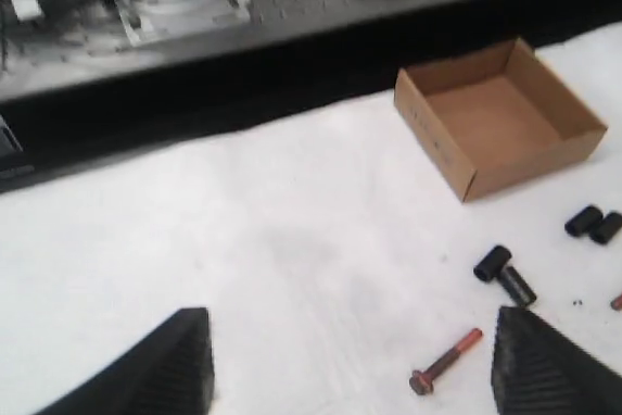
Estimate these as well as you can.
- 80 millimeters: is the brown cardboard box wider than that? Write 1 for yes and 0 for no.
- 1
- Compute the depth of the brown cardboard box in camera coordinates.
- About 544 millimeters
